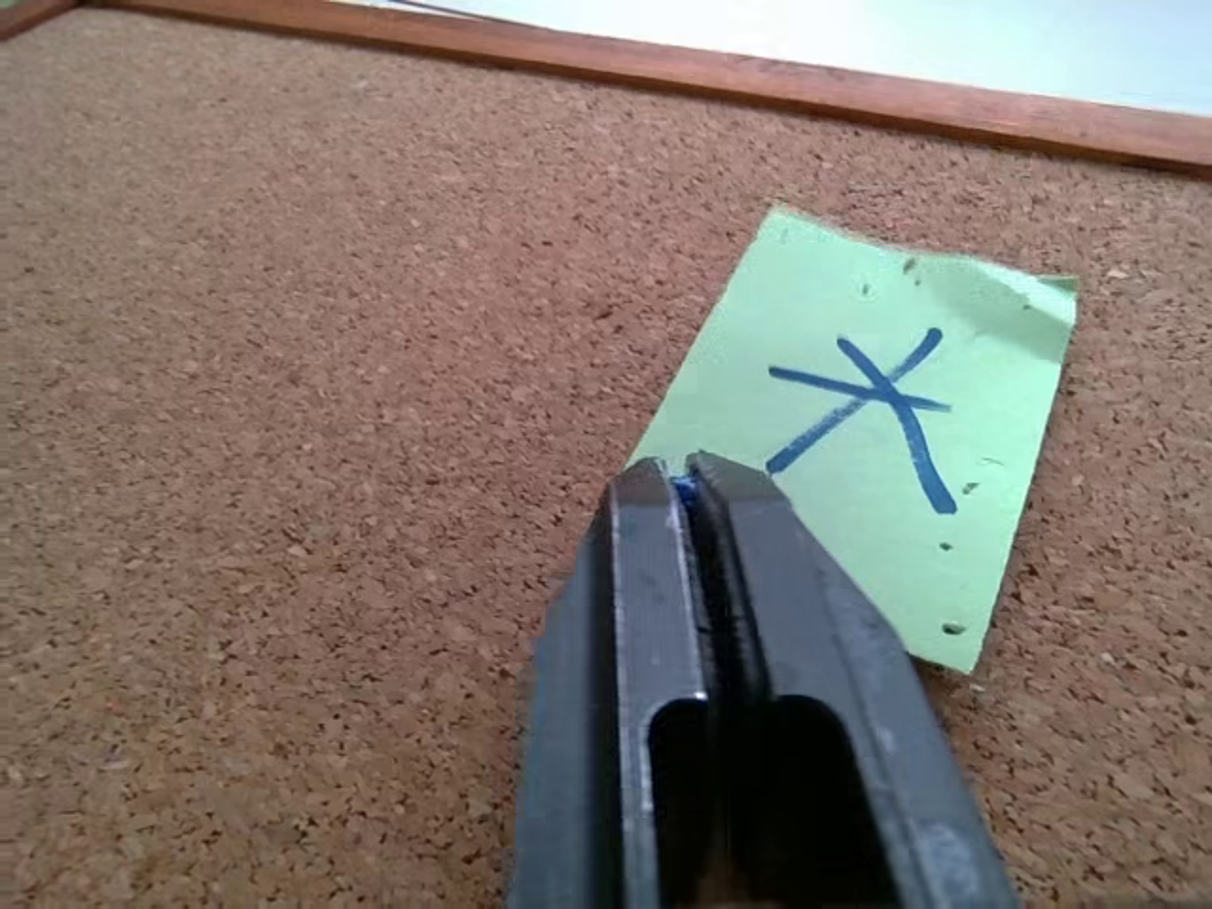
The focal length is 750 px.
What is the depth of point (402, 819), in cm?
8.4
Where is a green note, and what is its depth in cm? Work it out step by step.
Location: (877, 374)
Edge pixels: (679, 374), (1029, 479)
Size in the image = √((1029 - 679)² + (479 - 374)²) = 365 px
Real size ≈ 5.3 cm
Distance from the camera = focal length · real size / size in the image = 750 · 5.3 / 365 = 10.9 cm
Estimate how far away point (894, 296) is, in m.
0.12
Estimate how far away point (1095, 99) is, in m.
0.15
